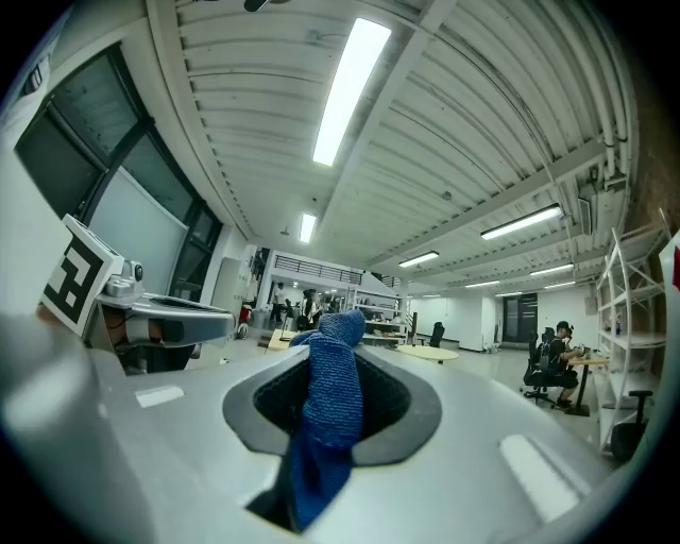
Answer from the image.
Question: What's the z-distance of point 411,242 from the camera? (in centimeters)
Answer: 315.8 cm

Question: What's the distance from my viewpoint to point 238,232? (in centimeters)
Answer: 343.1 cm

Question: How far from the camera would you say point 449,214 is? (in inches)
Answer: 82.9 in

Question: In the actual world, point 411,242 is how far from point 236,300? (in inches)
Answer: 154.1 in

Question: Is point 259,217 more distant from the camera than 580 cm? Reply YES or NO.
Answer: NO

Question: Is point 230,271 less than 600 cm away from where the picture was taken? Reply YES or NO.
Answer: YES

